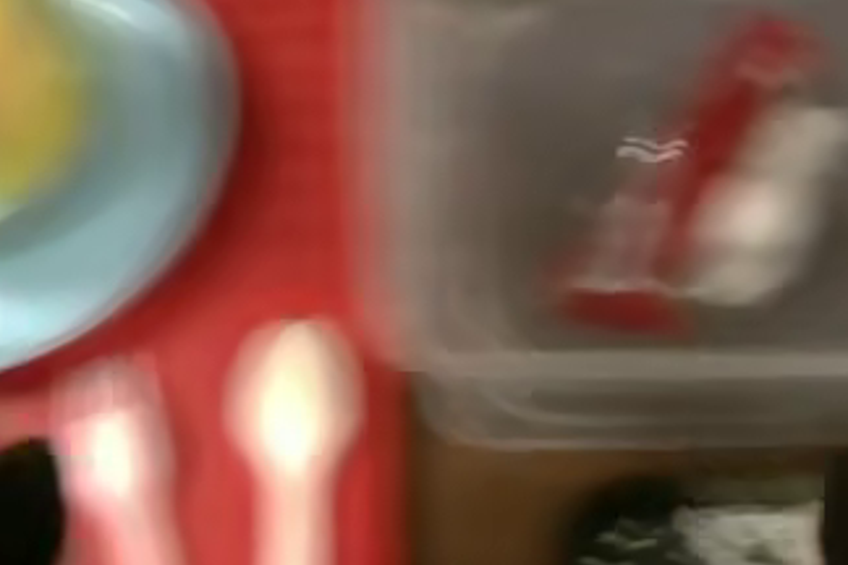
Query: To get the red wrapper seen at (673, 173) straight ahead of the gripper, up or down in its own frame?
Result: down
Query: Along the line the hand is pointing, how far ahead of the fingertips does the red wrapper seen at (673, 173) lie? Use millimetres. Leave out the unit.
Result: 181
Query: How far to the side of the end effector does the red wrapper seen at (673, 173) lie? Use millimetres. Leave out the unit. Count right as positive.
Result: +75
